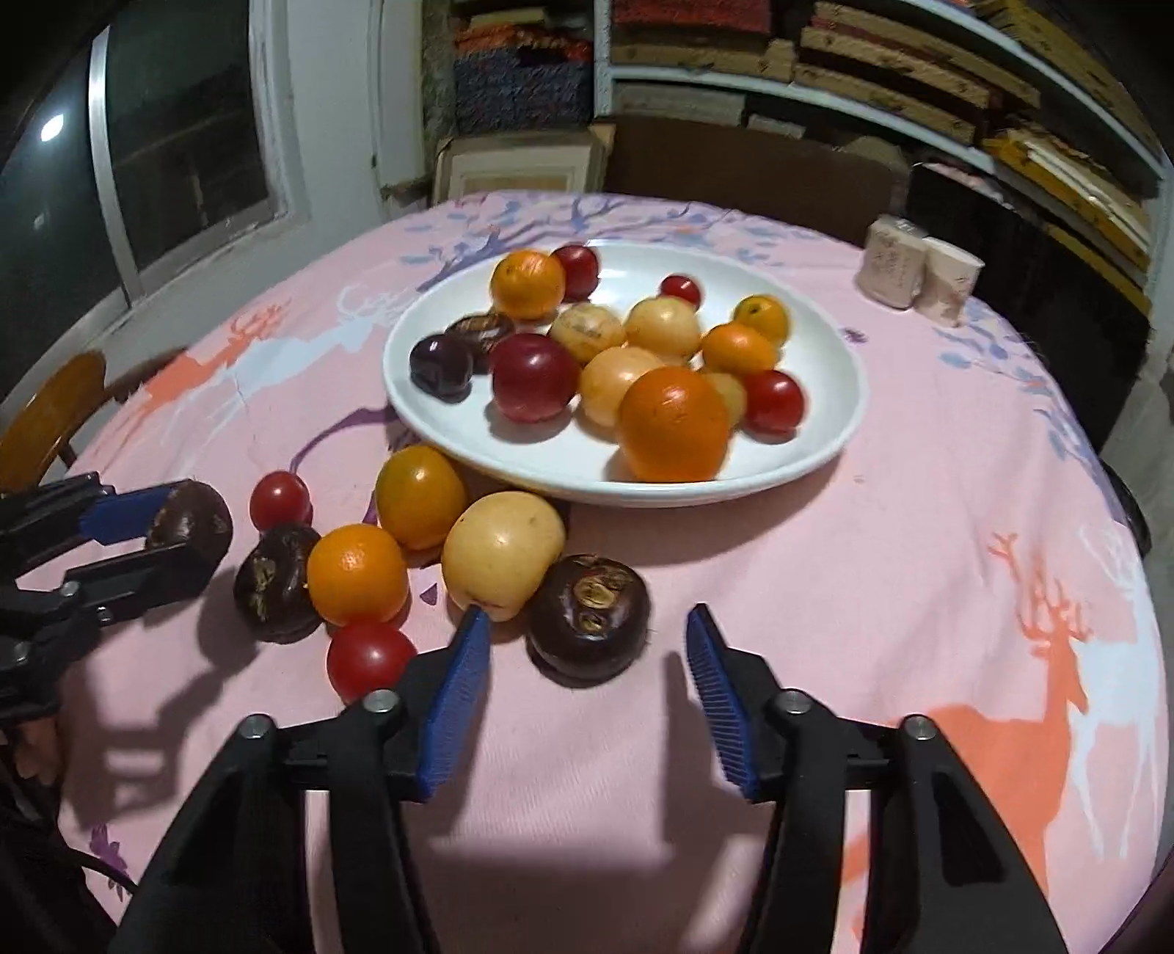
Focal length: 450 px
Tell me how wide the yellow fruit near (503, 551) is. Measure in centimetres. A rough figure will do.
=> 3 cm.
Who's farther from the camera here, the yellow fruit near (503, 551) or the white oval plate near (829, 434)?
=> The white oval plate.
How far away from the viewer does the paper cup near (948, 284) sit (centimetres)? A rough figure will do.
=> 31 cm.
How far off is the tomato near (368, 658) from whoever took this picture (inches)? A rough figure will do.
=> 5 in.
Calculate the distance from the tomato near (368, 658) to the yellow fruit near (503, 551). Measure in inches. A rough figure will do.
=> 2 in.
